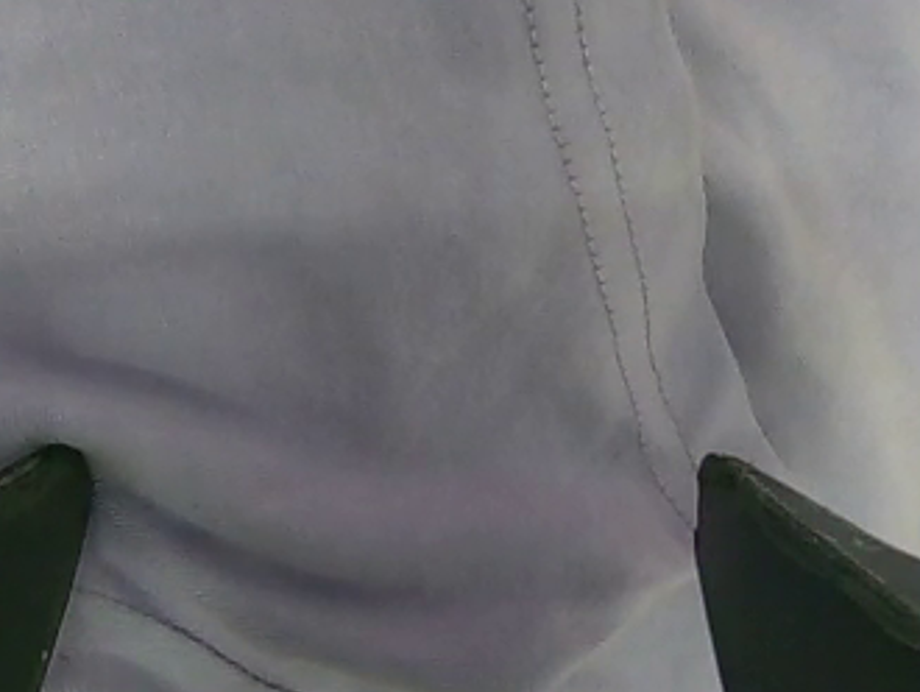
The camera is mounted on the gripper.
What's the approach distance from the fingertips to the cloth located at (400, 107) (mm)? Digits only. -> 40
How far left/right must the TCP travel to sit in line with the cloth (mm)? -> right by 2
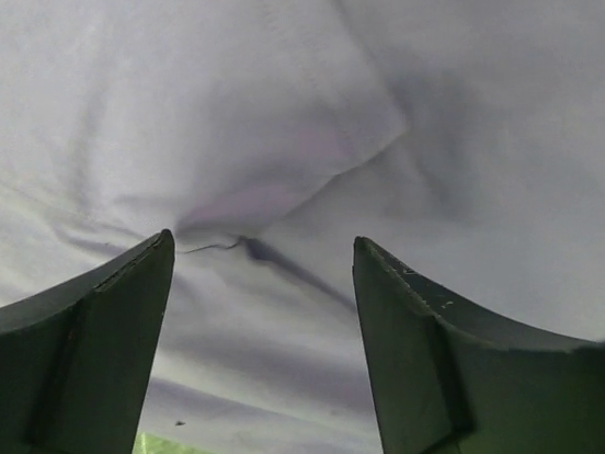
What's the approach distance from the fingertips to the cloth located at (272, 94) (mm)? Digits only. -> 43
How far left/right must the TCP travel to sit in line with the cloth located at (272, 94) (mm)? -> right by 3
